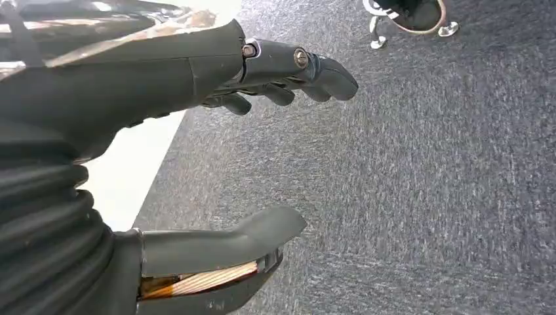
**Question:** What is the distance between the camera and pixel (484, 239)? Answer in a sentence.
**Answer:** The distance from the camera to pixel (484, 239) is 18.6in.

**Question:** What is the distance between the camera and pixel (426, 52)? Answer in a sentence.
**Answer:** The distance from the camera to pixel (426, 52) is 28.2in.

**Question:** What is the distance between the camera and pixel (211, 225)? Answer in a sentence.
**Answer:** The distance from the camera to pixel (211, 225) is 35.8in.

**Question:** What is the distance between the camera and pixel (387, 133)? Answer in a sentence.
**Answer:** The distance from the camera to pixel (387, 133) is 26.6in.

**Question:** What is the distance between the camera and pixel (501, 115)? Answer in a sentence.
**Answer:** The distance from the camera to pixel (501, 115) is 21.5in.

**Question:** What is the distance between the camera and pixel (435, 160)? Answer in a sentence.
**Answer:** The distance from the camera to pixel (435, 160) is 22.8in.

